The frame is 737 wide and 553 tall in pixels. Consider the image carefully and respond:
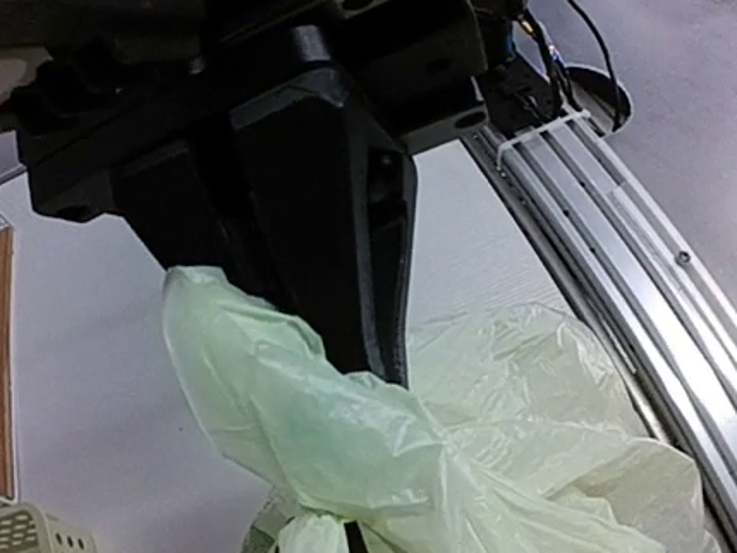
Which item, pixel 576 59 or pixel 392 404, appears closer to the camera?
pixel 392 404

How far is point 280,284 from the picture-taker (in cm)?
10.5

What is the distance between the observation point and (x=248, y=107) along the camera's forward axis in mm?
94

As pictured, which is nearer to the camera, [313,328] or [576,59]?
[313,328]

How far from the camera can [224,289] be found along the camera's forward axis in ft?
0.32

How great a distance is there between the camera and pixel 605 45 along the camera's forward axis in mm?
556

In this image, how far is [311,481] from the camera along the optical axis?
8.9 cm

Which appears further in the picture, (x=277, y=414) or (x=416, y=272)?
(x=416, y=272)

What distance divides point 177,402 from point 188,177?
377mm

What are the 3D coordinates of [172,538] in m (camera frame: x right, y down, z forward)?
(-0.139, 0.194, 0.384)

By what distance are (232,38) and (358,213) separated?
41 millimetres

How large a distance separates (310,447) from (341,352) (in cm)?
2.2

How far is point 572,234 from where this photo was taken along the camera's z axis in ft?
1.49

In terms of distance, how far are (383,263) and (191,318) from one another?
0.160 feet

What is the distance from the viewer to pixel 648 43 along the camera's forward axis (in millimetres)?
553

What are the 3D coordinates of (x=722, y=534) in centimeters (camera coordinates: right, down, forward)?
(25.0, 18.3, 33.4)

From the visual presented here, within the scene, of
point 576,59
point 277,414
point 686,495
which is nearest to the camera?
point 277,414

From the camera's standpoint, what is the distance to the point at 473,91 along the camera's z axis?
0.13m

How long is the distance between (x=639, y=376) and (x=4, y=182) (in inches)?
26.96

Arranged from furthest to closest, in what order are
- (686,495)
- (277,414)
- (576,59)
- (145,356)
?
(576,59), (145,356), (686,495), (277,414)

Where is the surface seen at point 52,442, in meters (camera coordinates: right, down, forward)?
(-0.262, 0.144, 0.429)

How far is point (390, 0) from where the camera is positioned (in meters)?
0.10

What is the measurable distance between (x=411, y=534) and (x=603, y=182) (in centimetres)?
44.5
